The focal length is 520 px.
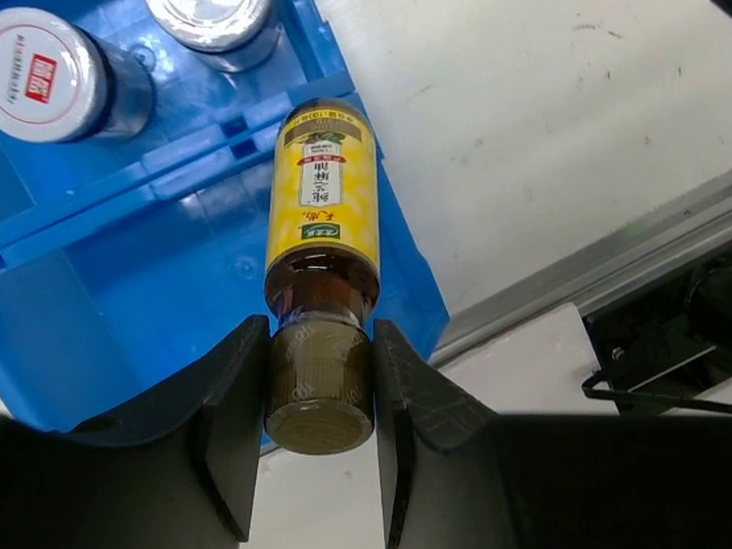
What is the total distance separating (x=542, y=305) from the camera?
40.0 cm

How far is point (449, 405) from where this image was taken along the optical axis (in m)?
0.083

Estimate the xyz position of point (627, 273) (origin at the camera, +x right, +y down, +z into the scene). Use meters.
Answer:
(0.199, -0.001, 0.403)

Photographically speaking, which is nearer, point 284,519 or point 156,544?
point 156,544

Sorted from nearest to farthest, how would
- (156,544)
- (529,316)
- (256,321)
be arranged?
(156,544) → (256,321) → (529,316)

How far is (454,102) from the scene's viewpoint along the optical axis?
0.356m

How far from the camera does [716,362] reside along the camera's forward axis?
0.419m

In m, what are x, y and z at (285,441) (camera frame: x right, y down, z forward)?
(-0.020, 0.042, 0.129)

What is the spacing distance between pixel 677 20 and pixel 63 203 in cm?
40.1

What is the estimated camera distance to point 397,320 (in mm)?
339

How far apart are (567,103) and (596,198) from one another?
2.83 inches

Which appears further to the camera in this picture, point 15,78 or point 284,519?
point 284,519

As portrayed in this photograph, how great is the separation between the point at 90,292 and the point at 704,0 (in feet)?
1.534

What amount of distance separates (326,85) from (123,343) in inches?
9.30

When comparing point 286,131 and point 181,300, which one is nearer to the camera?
point 286,131

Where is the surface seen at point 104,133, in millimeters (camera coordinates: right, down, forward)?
(-149, -80, 286)

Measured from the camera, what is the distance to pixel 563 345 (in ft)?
1.321

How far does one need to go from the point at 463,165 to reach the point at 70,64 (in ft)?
0.811

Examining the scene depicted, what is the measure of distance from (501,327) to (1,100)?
34.6cm

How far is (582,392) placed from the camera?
41.3 centimetres

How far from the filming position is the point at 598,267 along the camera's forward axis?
40.0 centimetres

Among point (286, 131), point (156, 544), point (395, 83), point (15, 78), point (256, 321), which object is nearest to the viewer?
point (156, 544)

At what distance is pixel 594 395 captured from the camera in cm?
36.6
